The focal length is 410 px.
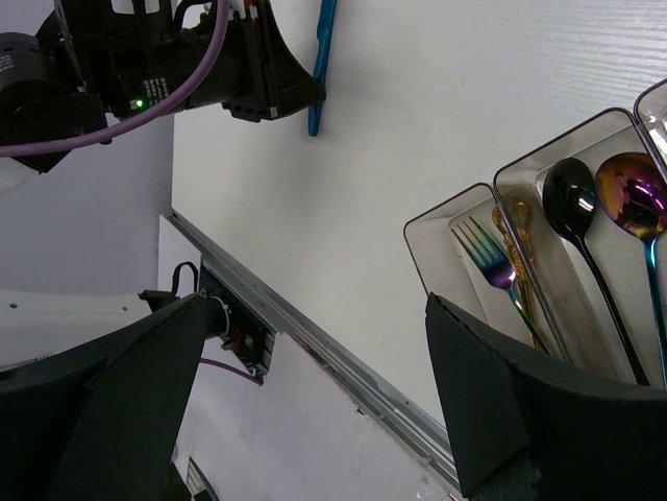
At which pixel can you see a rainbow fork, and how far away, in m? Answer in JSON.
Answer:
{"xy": [490, 256], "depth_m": 0.321}

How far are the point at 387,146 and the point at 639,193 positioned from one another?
212mm

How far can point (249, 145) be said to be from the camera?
1.844 ft

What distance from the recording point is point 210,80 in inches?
13.08

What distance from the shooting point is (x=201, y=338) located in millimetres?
144

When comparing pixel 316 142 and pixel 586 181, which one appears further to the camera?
pixel 316 142

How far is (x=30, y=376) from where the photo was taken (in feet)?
0.24

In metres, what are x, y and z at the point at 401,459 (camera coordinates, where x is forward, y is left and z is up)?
(0.420, -0.070, -0.210)

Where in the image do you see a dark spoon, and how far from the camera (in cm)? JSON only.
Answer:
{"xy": [568, 193], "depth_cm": 27.0}

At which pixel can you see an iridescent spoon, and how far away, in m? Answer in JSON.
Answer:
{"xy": [631, 188], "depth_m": 0.230}

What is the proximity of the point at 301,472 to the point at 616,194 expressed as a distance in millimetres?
523

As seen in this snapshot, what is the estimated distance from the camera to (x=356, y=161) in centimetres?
41.8

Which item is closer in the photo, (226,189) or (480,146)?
(480,146)

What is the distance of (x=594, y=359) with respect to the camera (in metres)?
0.28

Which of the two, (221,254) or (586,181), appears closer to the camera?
(586,181)

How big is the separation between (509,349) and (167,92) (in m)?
0.31

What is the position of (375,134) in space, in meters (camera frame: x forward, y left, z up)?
(0.396, -0.041, 0.119)

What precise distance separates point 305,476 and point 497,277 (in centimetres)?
41.9

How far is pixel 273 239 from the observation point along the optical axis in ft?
1.80

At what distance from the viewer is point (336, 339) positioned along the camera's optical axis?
48.3 cm
